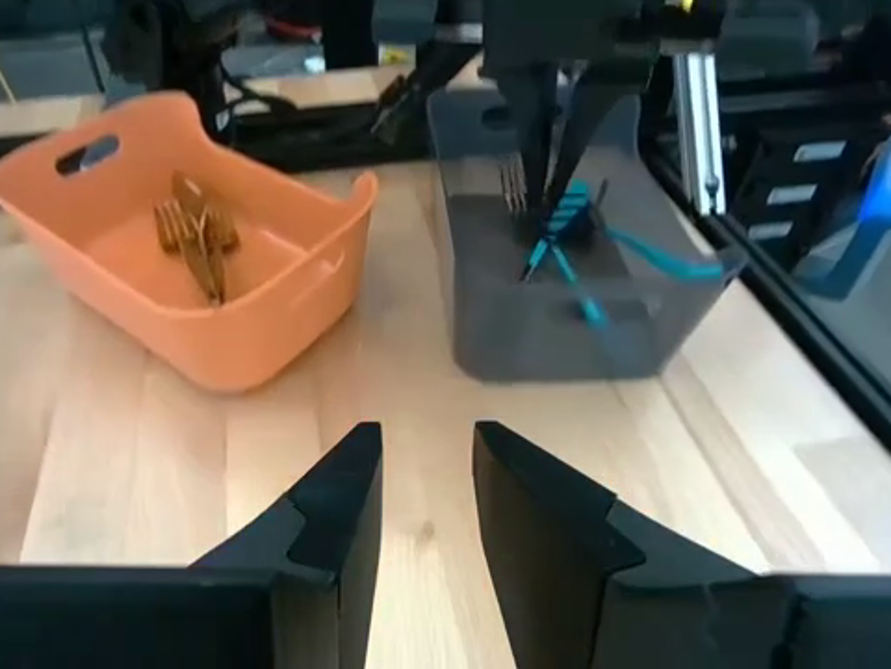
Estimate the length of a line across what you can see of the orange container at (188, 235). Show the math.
Actual size ≈ 21.7 cm
Edge pixels: (3, 160), (348, 306)
Size in the image = √((348 − 3)² + (306 − 160)²) = 375 px
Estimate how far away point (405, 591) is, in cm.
25.6
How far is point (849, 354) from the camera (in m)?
0.337
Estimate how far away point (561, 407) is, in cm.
31.9
